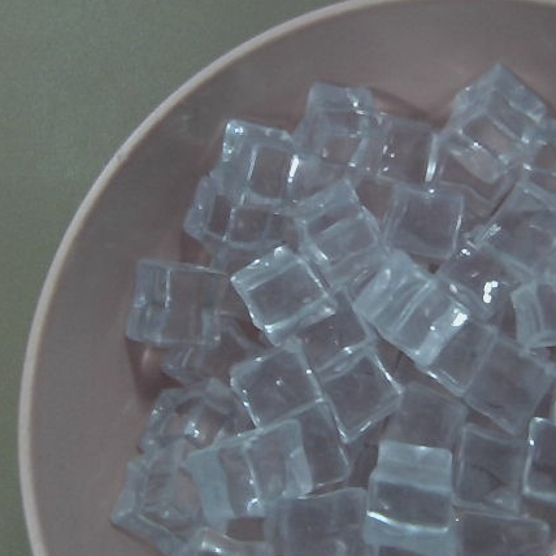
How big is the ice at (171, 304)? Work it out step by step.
Actual size ≈ 2.5 cm
Endpoints: (134, 300), (220, 310)
Size in the image = sqrt((220 - 134)^2 + (310 - 300)^2) = 87 px
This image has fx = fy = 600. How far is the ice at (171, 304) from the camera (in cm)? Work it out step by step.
Distance from the camera = focal length * actual size / size in the image = 600 * 2.5 / 87 = 17.2 cm
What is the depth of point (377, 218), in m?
0.184
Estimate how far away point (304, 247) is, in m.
0.180
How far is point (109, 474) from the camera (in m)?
0.165
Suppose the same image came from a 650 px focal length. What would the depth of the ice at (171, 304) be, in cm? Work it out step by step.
Distance from the camera = focal length * actual size / size in the image = 650 * 2.5 / 87 = 18.7 cm
